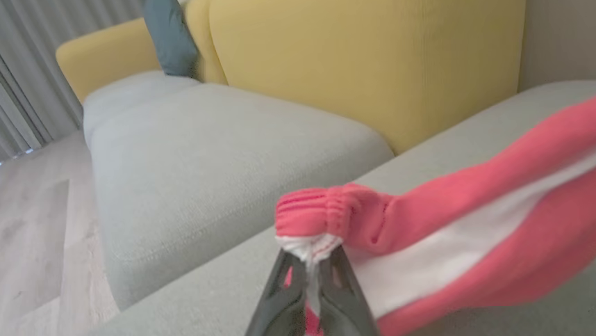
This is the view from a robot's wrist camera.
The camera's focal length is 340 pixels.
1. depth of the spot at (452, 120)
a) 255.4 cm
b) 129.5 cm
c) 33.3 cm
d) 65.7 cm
d)
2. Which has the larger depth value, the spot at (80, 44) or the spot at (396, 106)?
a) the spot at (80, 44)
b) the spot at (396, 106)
a)
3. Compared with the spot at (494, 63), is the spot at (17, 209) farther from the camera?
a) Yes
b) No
a)
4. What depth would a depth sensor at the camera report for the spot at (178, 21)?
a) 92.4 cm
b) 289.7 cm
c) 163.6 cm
c)
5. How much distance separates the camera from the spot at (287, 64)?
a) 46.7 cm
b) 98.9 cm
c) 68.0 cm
b)
